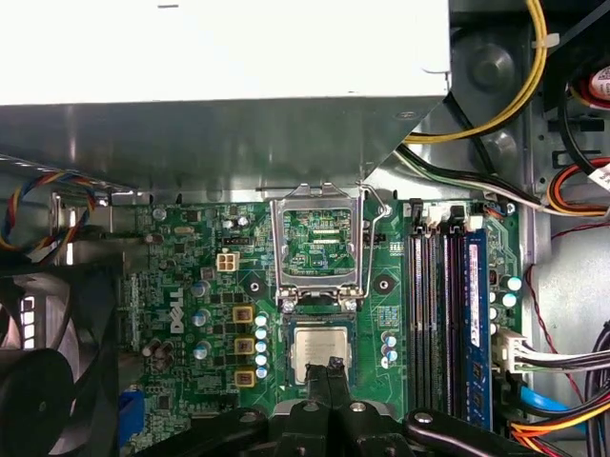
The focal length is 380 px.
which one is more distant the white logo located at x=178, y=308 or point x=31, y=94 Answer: the white logo located at x=178, y=308
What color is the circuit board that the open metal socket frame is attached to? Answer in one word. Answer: green
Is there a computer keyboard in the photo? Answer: No, there is no keyboard in the photo.
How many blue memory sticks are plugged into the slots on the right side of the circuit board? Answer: one
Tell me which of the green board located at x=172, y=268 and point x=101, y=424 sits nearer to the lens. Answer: point x=101, y=424
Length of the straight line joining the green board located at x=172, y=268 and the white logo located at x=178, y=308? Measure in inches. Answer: about 1.0 inches
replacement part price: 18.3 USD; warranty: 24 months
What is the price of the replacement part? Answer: 18.3 USD
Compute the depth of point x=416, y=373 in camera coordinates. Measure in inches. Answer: about 8.5 inches
